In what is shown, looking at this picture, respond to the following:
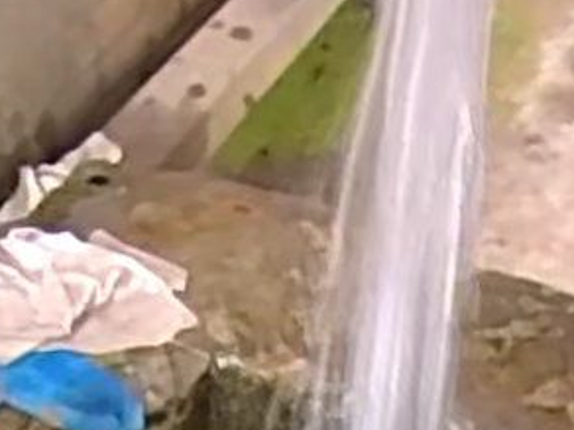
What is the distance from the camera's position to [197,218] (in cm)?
65.3

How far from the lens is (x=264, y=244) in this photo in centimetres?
64.7

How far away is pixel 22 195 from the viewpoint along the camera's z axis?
805mm

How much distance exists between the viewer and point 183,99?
0.905 meters

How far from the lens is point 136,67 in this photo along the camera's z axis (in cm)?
97.5

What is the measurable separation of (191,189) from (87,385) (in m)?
0.139

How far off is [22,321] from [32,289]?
0.056 feet

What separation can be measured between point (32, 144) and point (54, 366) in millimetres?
350

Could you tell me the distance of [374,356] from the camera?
0.909 ft

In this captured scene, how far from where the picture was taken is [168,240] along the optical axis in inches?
25.18

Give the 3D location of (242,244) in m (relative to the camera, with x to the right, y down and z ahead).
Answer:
(-0.021, 0.014, 0.645)

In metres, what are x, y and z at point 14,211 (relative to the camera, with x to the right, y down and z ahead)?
(-0.162, -0.002, 0.807)

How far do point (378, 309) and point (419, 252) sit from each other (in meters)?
0.015

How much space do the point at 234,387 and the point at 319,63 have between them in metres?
0.644

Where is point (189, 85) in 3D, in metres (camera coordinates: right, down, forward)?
(-0.065, -0.087, 0.911)

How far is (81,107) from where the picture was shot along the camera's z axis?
92.9 cm

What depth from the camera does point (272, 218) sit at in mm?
661
